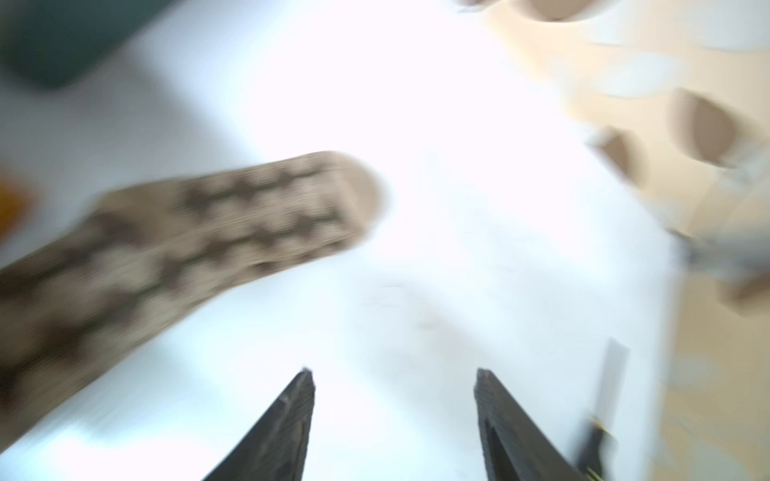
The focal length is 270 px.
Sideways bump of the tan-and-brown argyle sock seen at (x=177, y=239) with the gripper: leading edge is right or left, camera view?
Left.
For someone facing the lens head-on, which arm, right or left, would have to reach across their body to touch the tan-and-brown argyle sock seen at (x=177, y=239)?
Left.
